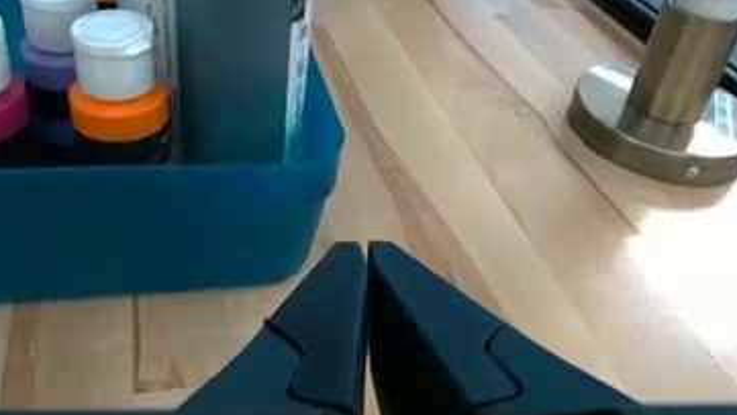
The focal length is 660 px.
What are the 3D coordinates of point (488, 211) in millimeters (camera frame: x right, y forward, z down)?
(57, 324, 1)

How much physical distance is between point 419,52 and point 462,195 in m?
0.146

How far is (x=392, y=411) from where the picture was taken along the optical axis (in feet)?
0.296

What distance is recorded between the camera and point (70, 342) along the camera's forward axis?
0.235 meters

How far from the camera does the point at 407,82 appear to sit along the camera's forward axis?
407mm

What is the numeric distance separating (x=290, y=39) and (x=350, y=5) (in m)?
0.275

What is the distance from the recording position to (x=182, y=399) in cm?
22.7

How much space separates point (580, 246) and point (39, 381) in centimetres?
23.2

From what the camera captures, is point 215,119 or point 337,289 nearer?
point 337,289

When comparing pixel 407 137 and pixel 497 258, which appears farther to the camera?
pixel 407 137

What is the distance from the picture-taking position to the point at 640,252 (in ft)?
1.037

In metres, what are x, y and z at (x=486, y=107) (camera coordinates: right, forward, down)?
(0.069, 0.398, -0.060)

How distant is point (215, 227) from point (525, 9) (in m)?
0.369

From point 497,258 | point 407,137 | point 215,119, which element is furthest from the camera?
point 407,137

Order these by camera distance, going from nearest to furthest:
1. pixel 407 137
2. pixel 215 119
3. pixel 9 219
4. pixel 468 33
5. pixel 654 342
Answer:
pixel 9 219 → pixel 215 119 → pixel 654 342 → pixel 407 137 → pixel 468 33

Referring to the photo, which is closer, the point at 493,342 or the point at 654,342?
the point at 493,342

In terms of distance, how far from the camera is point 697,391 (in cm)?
26.1

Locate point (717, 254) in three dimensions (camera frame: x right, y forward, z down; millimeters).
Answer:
(161, 323, 21)

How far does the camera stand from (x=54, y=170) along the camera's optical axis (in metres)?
0.199

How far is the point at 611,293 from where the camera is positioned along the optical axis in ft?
0.964

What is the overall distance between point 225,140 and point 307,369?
18.9 centimetres

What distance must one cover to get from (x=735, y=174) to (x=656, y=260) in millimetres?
97

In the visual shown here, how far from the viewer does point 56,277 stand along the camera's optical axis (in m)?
0.236
